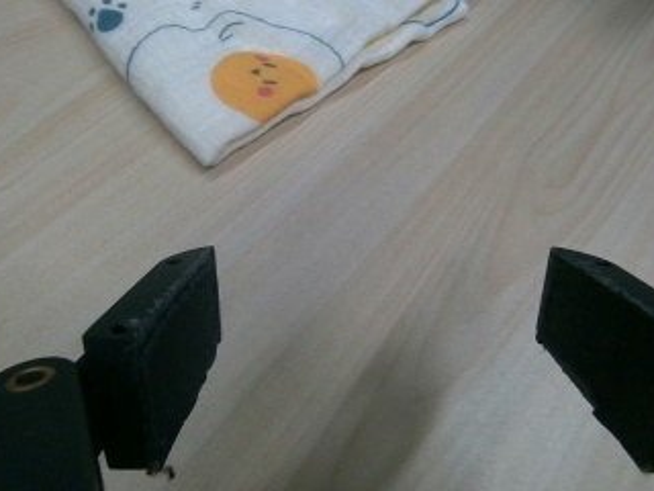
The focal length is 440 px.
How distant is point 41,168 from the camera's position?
0.482ft

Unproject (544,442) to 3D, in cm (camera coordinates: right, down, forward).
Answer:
(6.1, 5.5, 12.1)

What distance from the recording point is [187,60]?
0.522 ft

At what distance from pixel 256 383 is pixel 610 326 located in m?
0.087

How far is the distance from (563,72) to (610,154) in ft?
0.143

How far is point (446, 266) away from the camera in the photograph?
0.142m

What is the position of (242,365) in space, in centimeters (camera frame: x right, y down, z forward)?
(-2.4, 3.4, 12.5)

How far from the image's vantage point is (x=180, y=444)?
0.115 m

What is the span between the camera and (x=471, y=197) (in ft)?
0.508

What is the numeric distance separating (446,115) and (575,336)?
0.111 m

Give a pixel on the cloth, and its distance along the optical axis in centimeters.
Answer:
[256, 70], 16.1 centimeters

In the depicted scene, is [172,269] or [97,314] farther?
[97,314]

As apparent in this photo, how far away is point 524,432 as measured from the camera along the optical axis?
0.122 metres

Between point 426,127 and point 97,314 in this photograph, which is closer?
point 97,314

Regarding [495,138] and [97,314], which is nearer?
[97,314]

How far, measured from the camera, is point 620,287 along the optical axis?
7.4 centimetres

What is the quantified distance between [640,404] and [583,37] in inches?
7.45

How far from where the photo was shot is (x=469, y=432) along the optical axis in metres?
0.121
